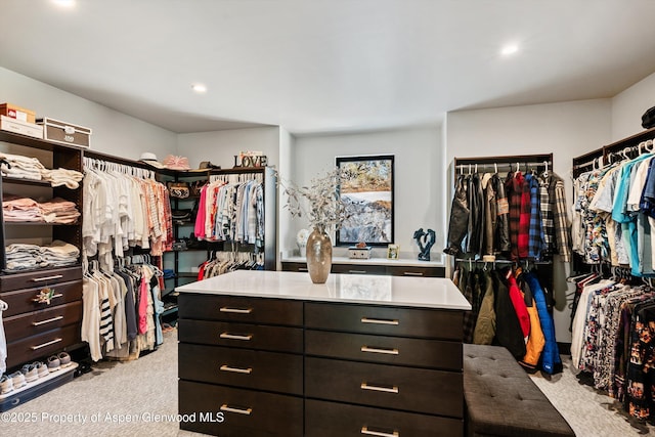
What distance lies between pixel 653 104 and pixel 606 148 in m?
0.53

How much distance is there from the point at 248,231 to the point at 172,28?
220 cm

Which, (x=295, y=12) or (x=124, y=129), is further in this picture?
(x=124, y=129)

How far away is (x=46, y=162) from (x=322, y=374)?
3024 millimetres

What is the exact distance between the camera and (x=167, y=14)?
1.88 metres

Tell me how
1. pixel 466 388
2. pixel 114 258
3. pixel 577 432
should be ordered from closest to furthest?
pixel 466 388, pixel 577 432, pixel 114 258

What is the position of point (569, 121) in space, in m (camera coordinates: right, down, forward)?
(2.51, -1.01, 3.22)

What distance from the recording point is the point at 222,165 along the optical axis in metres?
4.36

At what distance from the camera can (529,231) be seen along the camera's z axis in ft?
9.68

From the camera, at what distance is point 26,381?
2.31 meters

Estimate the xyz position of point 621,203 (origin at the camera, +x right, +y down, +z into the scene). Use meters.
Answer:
(2.05, -0.11, 2.17)

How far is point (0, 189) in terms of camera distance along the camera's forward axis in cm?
212

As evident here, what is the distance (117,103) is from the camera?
10.9 ft

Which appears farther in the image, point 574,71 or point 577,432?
point 574,71

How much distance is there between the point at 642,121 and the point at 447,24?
6.12 feet

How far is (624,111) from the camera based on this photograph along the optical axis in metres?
2.94

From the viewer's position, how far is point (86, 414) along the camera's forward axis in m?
2.16

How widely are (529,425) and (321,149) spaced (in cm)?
386

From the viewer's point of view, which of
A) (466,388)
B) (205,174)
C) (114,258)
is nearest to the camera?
(466,388)

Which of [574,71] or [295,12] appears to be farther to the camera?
[574,71]

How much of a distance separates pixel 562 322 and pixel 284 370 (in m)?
3.09

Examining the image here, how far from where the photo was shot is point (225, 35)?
6.86ft

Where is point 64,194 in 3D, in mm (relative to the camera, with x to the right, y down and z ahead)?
(-2352, -211, 2791)
